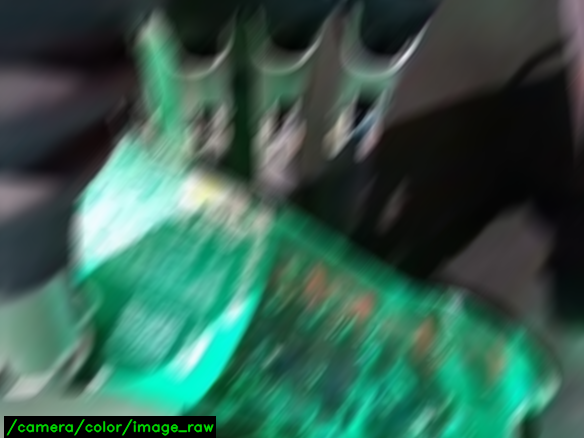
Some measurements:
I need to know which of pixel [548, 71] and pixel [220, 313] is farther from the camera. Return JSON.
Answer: {"result": "pixel [548, 71]"}
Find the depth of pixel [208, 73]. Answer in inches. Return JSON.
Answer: {"result_in": 4.8}
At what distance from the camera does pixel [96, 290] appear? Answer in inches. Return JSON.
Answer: {"result_in": 3.4}
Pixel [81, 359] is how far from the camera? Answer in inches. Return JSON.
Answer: {"result_in": 3.0}
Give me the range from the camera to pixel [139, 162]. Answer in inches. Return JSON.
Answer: {"result_in": 3.8}
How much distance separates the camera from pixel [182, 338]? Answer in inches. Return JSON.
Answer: {"result_in": 3.7}
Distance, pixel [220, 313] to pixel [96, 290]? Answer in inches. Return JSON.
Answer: {"result_in": 1.1}
